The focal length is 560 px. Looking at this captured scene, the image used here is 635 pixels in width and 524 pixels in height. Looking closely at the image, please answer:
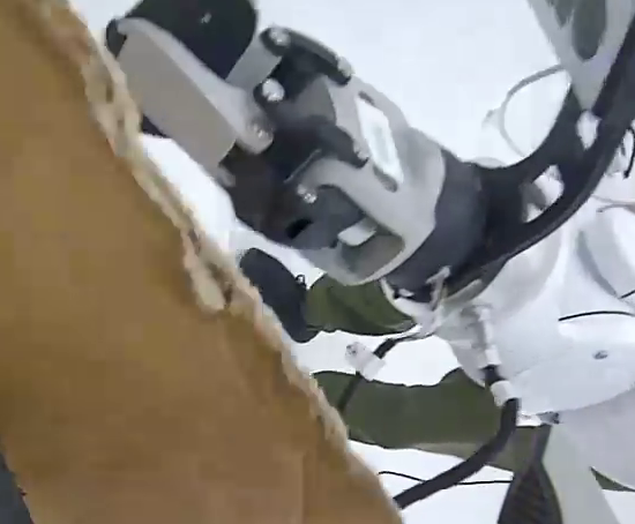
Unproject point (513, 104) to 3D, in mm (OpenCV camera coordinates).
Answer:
(694, -550, 2257)

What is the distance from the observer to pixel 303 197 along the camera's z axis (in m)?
0.195

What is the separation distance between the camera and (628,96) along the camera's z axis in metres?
0.161

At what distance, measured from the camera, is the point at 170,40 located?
0.180 metres

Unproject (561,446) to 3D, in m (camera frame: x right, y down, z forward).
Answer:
(0.049, 0.036, 0.112)

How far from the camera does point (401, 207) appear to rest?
205 mm

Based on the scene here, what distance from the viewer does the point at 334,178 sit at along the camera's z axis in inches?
7.62

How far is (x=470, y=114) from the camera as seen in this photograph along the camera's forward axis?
2.050 meters

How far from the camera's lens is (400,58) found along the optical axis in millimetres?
1790

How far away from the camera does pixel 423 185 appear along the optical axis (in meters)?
0.214

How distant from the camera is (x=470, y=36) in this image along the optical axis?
2.099 metres

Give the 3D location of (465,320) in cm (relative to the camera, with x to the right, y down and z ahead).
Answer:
(6.3, 2.5, 24.7)
